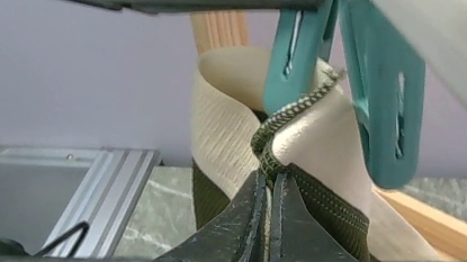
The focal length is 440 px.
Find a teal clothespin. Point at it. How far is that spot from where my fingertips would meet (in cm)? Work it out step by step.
Where the fingertips would meet: at (271, 182), depth: about 14.9 cm
Teal clothespin: at (305, 33), depth: about 13.7 cm
Ahead = object depth - fingertip depth = 13.7 - 14.9 = -1.2 cm
Right of the fingertips: about 1.1 cm
Down from the fingertips: about -4.8 cm
Total distance = sqrt(ahead^2 + right^2 + down^2) = sqrt((-1.2)^2 + 1.1^2 + (-4.8)^2) = 5.1 cm
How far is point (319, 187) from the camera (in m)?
0.14
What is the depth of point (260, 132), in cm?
13.9
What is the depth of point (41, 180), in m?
0.66
